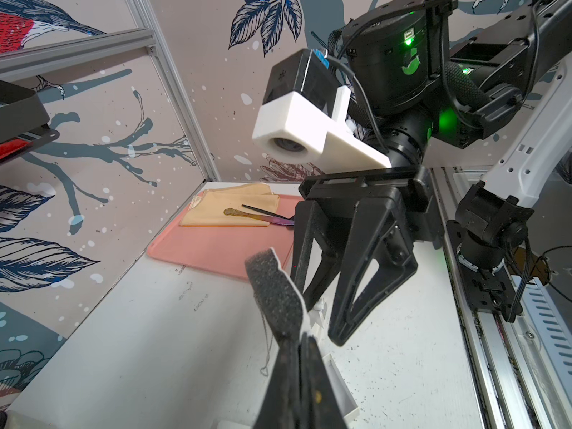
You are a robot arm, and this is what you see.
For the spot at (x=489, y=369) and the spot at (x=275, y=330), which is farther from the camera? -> That's the spot at (x=489, y=369).
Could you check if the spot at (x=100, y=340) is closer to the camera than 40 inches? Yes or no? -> Yes
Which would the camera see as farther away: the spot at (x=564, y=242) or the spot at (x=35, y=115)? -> The spot at (x=564, y=242), it's more distant.
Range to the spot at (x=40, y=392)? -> The camera is 17.2 inches from the spot at (x=40, y=392).
